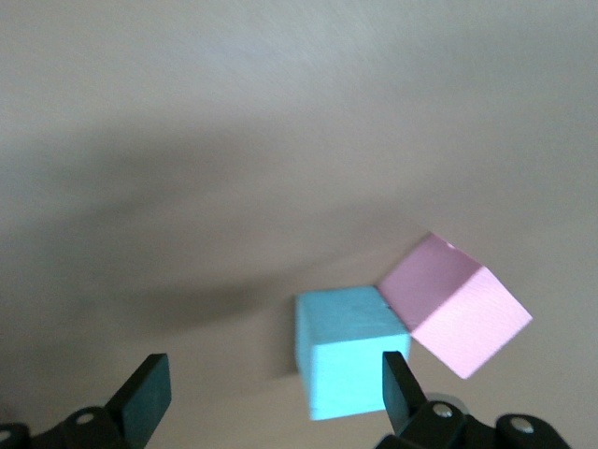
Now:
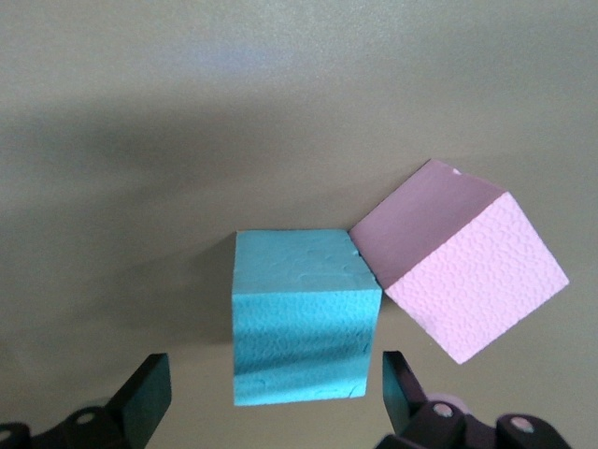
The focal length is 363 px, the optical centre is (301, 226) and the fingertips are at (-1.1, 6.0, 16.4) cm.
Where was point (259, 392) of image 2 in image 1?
[332, 409]
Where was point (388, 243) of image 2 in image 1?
[408, 299]
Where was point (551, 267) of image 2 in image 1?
[519, 309]
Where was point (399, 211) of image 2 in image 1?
[412, 274]
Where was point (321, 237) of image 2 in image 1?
[358, 293]
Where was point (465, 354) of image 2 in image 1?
[468, 371]
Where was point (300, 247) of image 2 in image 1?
[346, 304]
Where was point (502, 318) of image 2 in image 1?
[489, 345]
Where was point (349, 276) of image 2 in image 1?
[385, 325]
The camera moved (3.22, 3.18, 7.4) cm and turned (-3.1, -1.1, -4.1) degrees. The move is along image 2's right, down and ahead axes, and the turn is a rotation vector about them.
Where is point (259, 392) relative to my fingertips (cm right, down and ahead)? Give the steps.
In image 1: (332, 409)
Lens distortion: small
Corrected for the turn = (332, 409) rotated by (3.1, 1.1, 4.1) degrees = (326, 387)
Parallax in x = 326 - 259 = 67 px
Pixels from centre = 326 - 301 = 25 px
Depth = (focal length × move right - pixels from centre × move ahead) / parallax = (363 × 3.22 - 25 × 7.4) / 67 = (1168.86 - 185) / 67 = 983.86 / 67 = 14.7 cm
Right of the camera = (x - centre x) × depth / focal length = (259 - 301) × 14.7 / 363 = -1.7 cm
Down from the camera = (y - centre y) × depth / focal length = (392 - 226) × 14.7 / 363 = 6.7 cm
From the fingertips = (right, down, depth) - fingertips = (-1.7, 6.7, 14.7) - (-1.1, 6.0, 16.4) = (-0.6, 0.7, -1.7) cm
Between the fingers? yes
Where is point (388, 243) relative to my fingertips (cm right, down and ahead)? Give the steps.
In image 1: (408, 299)
Lens distortion: small
Corrected for the turn = (408, 299) rotated by (3.1, 1.1, 4.1) degrees = (410, 287)
Parallax in y = 287 - 243 = 44 px
Pixels from centre = 287 - 226 = 61 px
Depth = (focal length × move down - pixels from centre × move ahead) / parallax = (363 × 3.18 - 61 × 7.4) / 44 = (1154.34 - 451.4) / 44 = 702.94 / 44 = 16.0 cm
Right of the camera = (x - centre x) × depth / focal length = (388 - 301) × 16.0 / 363 = 3.8 cm
Down from the camera = (y - centre y) × depth / focal length = (243 - 226) × 16.0 / 363 = 0.7 cm
From the fingertips = (right, down, depth) - fingertips = (3.8, 0.7, 16.0) - (-1.1, 6.0, 16.4) = (4.9, -5.3, -0.4) cm
Between the fingers? no
